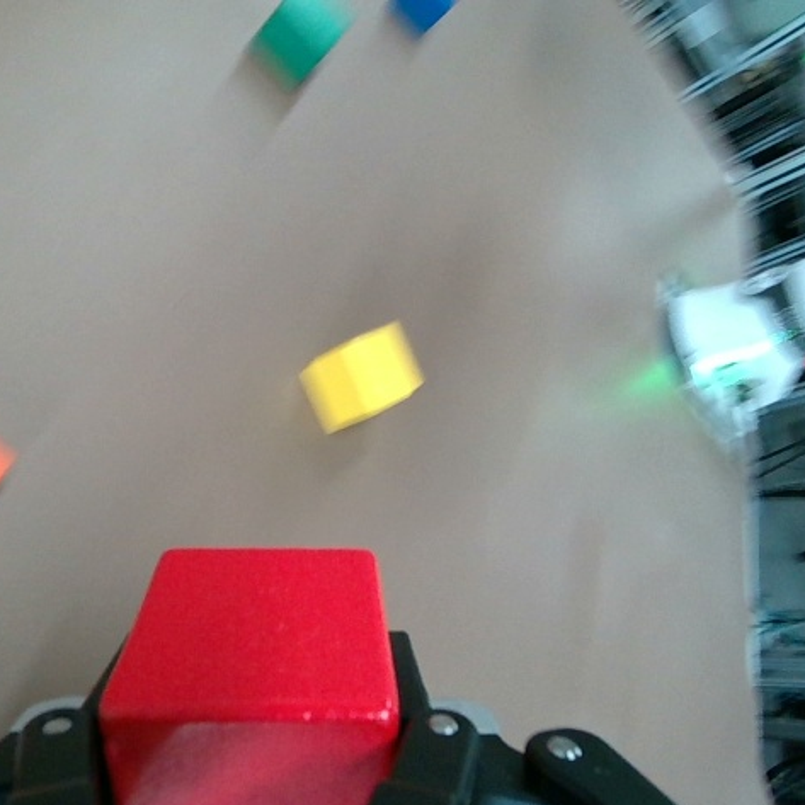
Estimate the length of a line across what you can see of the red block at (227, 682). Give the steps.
True size ~ 4.8 cm
Edges: (108, 682), (397, 682)
Size in the image = 397 - 108 = 289 px
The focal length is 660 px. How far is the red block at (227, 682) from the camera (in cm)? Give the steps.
Distance from the camera = focal length * true size / size in the image = 660 * 4.8 / 289 = 11.0 cm
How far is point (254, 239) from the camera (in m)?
0.481
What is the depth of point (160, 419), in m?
0.394
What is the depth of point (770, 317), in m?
0.872
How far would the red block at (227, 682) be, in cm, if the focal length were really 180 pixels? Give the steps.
Distance from the camera = focal length * true size / size in the image = 180 * 4.8 / 289 = 3.0 cm
